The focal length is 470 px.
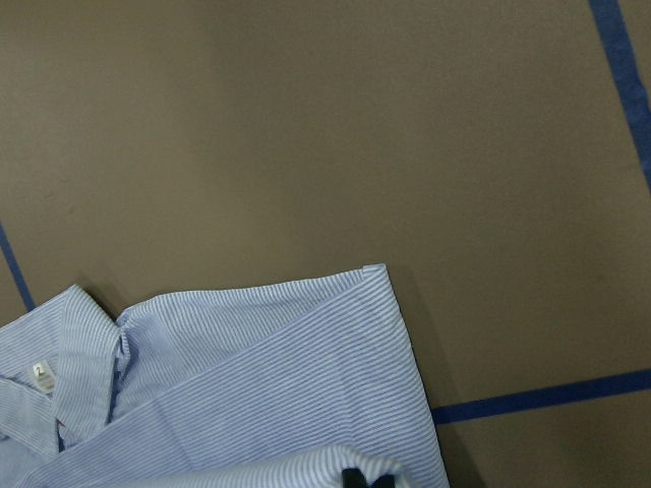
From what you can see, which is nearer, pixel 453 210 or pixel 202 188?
pixel 453 210

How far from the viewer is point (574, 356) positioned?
0.226 metres

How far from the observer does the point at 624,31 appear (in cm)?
19.7

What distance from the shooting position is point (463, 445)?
0.254m

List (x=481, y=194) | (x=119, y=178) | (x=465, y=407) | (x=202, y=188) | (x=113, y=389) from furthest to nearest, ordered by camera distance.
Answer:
(x=113, y=389) > (x=119, y=178) > (x=202, y=188) > (x=465, y=407) > (x=481, y=194)

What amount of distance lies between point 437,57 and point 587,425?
193 mm

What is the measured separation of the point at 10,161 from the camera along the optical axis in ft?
1.087

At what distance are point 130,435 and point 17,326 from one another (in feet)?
0.398

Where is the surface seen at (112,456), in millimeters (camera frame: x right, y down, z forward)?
(-154, 154, 338)

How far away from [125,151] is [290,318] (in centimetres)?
14.7

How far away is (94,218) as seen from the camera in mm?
313

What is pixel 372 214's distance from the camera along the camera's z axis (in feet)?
0.815

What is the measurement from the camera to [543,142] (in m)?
0.215

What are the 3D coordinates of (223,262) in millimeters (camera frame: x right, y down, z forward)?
(-63, 12, 284)

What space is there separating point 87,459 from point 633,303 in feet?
1.200

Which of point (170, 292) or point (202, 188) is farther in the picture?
point (170, 292)

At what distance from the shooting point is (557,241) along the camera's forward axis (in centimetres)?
22.0

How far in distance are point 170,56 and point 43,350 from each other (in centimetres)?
23.5

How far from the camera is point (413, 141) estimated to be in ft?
0.769

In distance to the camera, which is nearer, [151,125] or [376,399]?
[376,399]

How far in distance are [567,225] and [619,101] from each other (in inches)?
2.25

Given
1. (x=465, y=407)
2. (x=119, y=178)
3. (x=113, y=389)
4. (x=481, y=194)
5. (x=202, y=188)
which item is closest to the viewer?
(x=481, y=194)

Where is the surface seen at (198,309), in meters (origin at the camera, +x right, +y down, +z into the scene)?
(-0.079, 0.042, 0.292)
